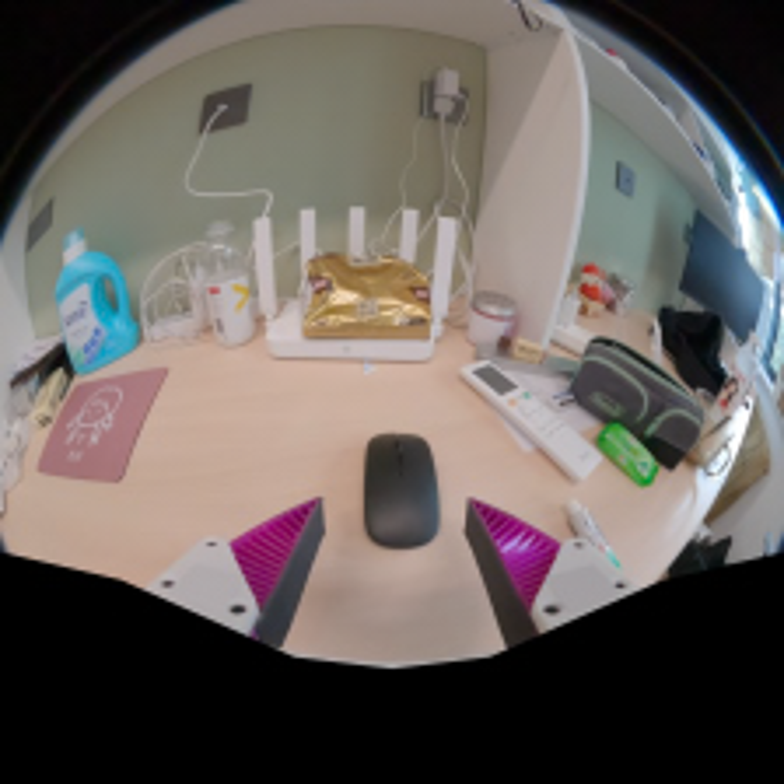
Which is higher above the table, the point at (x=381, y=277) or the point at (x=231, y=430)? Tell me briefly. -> Of the point at (x=381, y=277) and the point at (x=231, y=430), the point at (x=381, y=277) is higher.
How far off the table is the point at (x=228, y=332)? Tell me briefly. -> Measured up from the table, the point at (x=228, y=332) is at 2.9cm.
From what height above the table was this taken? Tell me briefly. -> The lens's height over the table is 22.2cm.
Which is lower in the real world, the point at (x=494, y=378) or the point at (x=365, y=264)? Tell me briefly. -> Of the point at (x=494, y=378) and the point at (x=365, y=264), the point at (x=494, y=378) is lower.
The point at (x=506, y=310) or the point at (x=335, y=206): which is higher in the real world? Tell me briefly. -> The one that's higher is the point at (x=335, y=206).
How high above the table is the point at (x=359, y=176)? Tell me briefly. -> The point at (x=359, y=176) is 23.3cm above the table.
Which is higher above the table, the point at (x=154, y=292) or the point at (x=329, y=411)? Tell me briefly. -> The one that's higher is the point at (x=154, y=292).
